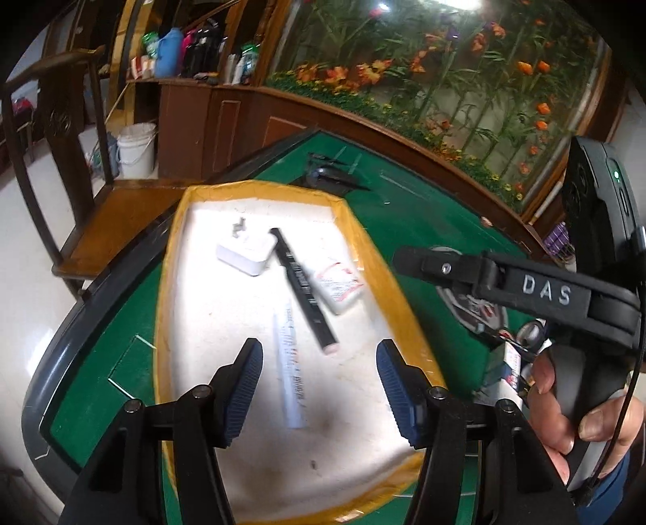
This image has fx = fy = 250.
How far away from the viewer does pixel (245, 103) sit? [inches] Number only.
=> 42.8
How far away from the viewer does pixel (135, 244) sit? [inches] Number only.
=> 7.9
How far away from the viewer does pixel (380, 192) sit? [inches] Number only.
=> 17.9
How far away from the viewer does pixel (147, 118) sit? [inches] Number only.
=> 48.3
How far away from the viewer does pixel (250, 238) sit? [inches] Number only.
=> 8.6
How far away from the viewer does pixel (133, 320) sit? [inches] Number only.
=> 6.3
